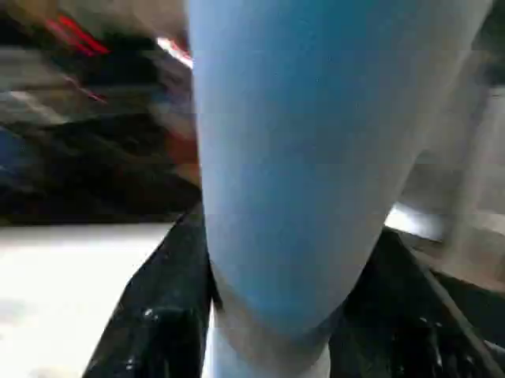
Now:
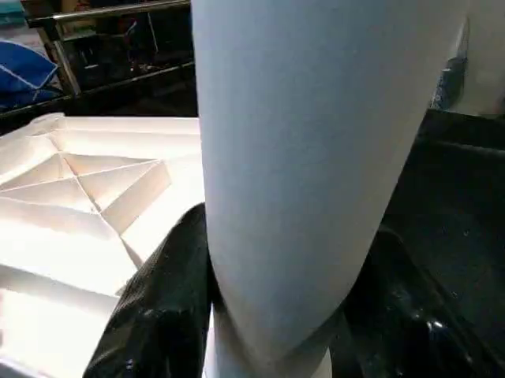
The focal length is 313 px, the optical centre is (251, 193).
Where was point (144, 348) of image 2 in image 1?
on the gripper
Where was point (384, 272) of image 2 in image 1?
on the gripper
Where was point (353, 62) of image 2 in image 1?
out of view
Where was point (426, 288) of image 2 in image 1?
on the gripper
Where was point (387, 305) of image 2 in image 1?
on the gripper
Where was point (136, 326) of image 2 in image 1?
on the gripper
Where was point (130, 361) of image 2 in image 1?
on the gripper
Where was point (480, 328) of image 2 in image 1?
out of view
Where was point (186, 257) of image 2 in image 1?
on the gripper
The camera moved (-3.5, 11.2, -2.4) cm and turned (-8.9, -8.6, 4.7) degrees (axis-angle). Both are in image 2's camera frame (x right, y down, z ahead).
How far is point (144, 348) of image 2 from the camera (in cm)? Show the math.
In image 1: it moves with the camera, so can't triangulate
Estimated depth ≈ 5.1 cm
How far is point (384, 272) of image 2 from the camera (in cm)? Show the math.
In image 1: it moves with the camera, so can't triangulate
Estimated depth ≈ 6.8 cm
